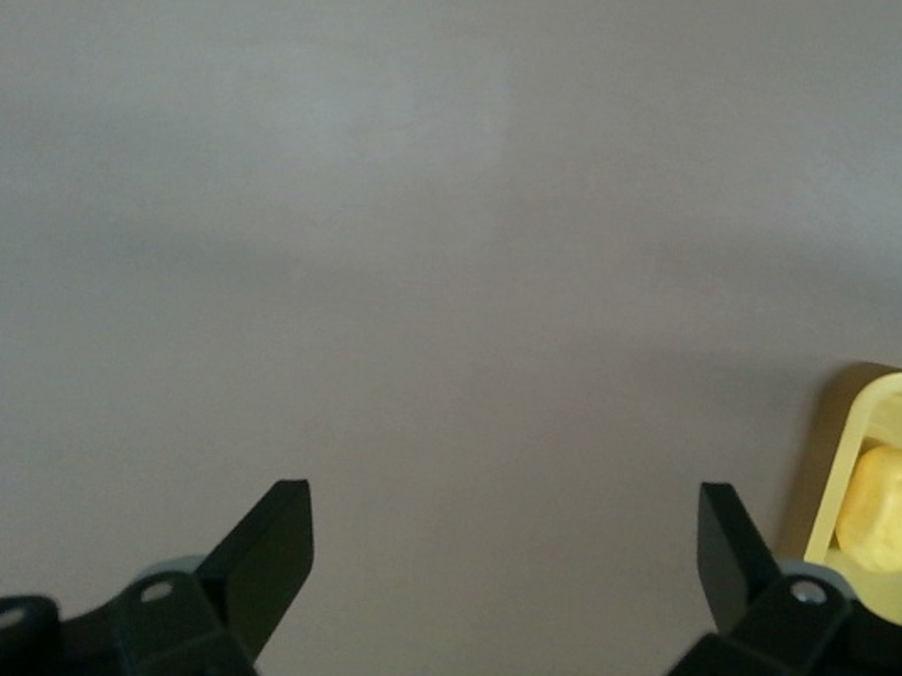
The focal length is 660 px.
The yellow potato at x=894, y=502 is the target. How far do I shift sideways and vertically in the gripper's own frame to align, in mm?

right 247mm, down 116mm

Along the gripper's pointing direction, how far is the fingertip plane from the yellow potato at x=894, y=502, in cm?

27.3cm

